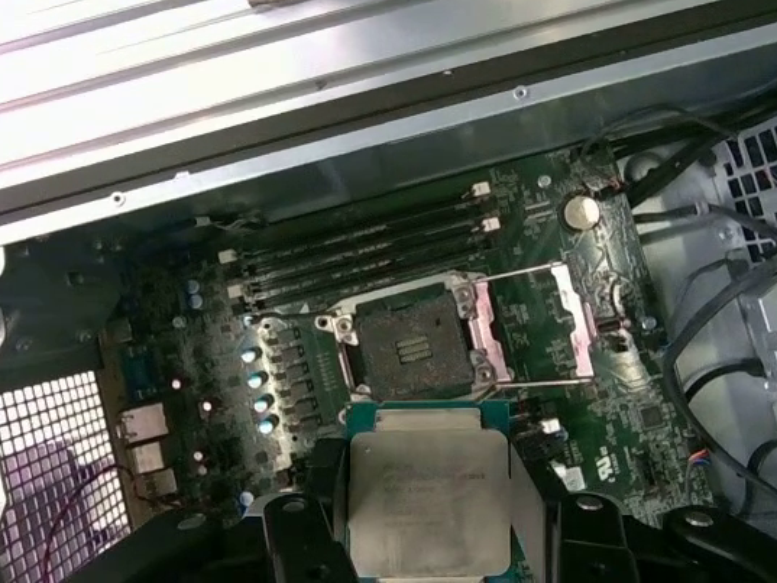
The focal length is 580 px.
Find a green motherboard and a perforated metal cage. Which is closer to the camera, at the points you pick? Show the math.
Green motherboard: at (266, 326), depth: about 33.2 cm
Perforated metal cage: at (51, 424), depth: about 25.3 cm
Depths: 25.3 < 33.2
Answer: perforated metal cage
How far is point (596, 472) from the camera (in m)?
0.324
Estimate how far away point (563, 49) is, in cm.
19.1
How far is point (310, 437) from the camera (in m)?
0.327
